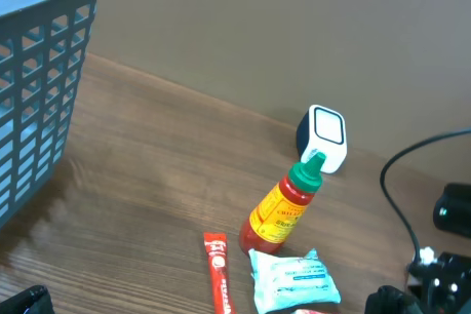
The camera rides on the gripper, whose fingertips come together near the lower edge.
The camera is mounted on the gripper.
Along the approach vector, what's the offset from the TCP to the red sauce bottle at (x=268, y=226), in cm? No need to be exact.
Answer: 30
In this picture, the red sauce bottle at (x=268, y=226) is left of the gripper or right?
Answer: right
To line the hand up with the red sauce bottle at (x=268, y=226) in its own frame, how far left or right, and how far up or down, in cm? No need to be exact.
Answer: right by 7, down by 17
